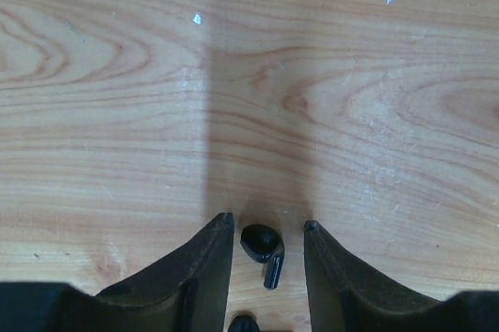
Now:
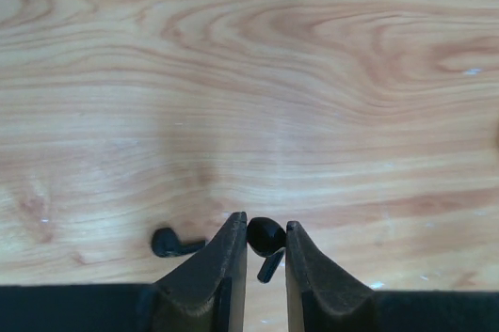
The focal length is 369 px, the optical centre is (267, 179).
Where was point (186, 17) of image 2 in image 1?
[321, 83]
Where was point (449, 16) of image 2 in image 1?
out of view
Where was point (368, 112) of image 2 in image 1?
out of view
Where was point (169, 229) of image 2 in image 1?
[250, 317]
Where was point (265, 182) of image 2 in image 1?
hidden
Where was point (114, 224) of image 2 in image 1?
hidden
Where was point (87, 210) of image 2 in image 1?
hidden
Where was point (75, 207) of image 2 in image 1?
hidden
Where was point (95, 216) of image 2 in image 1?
hidden
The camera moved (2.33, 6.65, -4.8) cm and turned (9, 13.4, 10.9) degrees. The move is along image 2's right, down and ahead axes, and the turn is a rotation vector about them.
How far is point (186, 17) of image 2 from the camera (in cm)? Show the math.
Match in image 1: (321, 83)
Lens distortion: small
With the camera's turn undone = (321, 83) rotated by (-9, -13.4, -10.9) degrees = (221, 143)
Parallax in y = 143 - 17 = 126 px
Pixels from centre = 143 - 179 = -36 px
Depth = (focal length × move down - pixels from centre × move ahead) / parallax = (369 × 6.65 - (-36) × (-4.8)) / 126 = (2453.85 - 172.8) / 126 = 2281.05 / 126 = 18.1 cm
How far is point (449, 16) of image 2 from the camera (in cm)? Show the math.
Match in image 1: out of view, so can't triangulate
Estimated depth ≈ 21.6 cm
